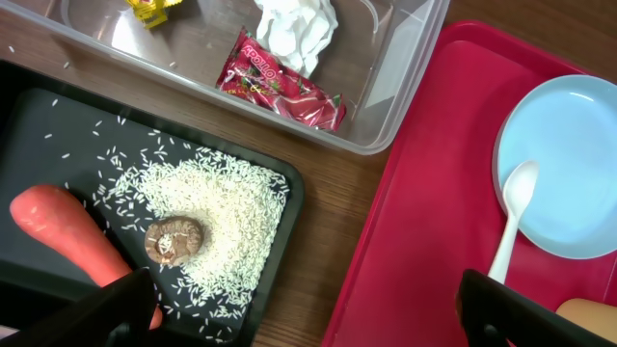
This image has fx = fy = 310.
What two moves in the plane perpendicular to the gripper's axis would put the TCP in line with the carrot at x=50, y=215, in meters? left 0.204 m, then down 0.065 m
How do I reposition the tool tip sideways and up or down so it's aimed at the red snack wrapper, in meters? left 0.043 m, then up 0.030 m
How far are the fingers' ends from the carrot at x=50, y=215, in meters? 0.253 m
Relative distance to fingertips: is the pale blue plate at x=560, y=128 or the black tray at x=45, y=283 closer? the black tray
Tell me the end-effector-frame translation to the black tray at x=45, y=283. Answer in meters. left 0.225 m, then down 0.129 m, then forward 0.125 m
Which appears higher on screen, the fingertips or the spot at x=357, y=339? the fingertips
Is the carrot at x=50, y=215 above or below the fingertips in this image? above
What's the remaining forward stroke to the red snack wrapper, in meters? 0.194 m
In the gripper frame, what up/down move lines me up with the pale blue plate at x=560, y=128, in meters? down 0.029 m
